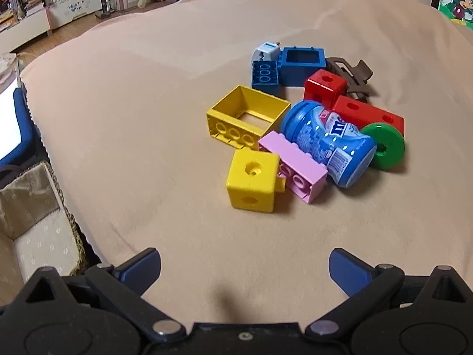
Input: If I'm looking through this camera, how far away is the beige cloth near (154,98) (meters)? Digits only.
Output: 0.33
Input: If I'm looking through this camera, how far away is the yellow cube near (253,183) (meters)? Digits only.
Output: 0.20
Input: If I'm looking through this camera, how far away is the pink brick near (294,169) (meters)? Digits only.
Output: 0.21
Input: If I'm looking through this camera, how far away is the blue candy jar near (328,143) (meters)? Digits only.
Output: 0.21
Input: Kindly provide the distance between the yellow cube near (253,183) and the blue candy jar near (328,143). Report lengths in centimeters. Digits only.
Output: 7
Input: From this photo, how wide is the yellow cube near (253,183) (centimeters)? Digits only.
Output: 5
